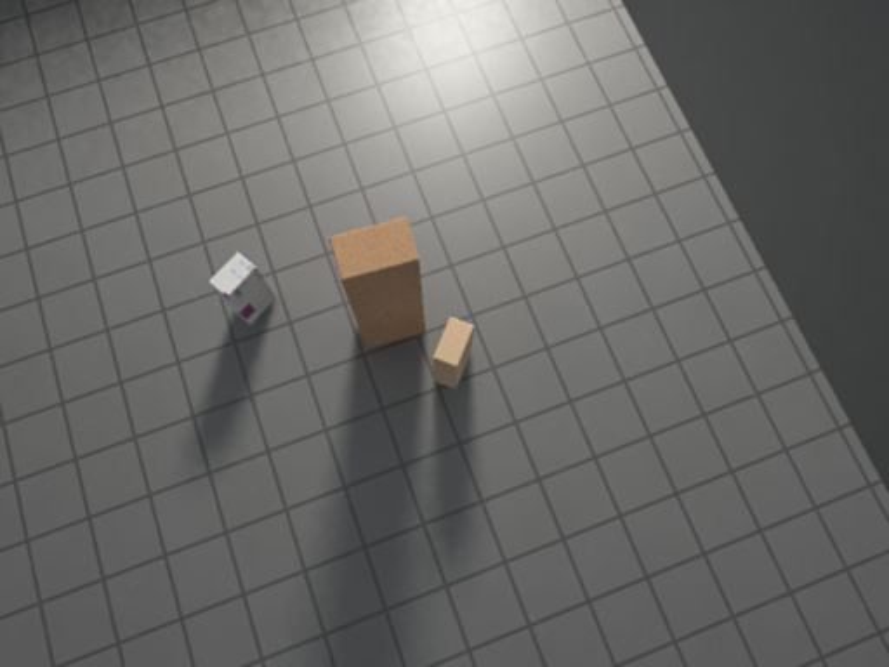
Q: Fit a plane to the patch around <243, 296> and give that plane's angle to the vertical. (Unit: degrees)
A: 0 degrees
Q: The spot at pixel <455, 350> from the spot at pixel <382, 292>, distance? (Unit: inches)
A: 3.1 inches
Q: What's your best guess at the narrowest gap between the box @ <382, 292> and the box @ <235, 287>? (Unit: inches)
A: 3.0 inches
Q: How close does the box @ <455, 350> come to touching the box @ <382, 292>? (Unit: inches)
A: 1.0 inches
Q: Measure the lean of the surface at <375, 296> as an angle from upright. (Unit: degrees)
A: 0 degrees
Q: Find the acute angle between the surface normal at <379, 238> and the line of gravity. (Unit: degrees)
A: 0 degrees
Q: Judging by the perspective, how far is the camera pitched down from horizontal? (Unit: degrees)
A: 73 degrees
